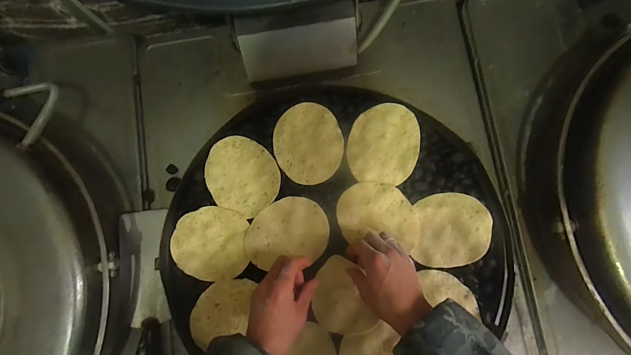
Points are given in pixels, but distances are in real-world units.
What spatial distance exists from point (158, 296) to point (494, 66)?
2.503ft

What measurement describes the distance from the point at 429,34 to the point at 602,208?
40.0cm

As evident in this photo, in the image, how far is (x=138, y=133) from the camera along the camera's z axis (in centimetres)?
55.5

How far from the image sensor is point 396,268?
0.38 metres

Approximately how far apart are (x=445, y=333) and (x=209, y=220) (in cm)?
37.6

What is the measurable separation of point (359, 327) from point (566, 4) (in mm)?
739

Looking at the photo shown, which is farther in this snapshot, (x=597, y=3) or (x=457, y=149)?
(x=597, y=3)

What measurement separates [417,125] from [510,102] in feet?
0.70

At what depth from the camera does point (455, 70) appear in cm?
55.3

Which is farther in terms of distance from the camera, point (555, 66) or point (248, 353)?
point (555, 66)

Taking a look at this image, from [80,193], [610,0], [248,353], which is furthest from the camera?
[610,0]

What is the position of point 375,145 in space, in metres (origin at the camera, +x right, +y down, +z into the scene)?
(0.103, -0.055, 0.490)

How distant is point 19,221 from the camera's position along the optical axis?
39.6cm

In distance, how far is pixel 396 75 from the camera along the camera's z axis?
1.834ft

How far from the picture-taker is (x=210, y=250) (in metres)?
0.48

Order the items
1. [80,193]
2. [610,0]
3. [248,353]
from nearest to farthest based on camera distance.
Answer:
[248,353], [80,193], [610,0]

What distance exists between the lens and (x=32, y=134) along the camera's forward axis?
17.20 inches

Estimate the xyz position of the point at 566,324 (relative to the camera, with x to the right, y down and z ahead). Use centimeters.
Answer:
(42.9, 25.1, 49.0)

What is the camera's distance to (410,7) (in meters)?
0.56

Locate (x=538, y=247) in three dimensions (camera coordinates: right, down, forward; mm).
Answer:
(405, 127, 519)

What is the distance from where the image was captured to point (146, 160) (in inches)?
21.65

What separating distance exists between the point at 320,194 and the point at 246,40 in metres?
0.29

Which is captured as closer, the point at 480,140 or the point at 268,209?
the point at 268,209
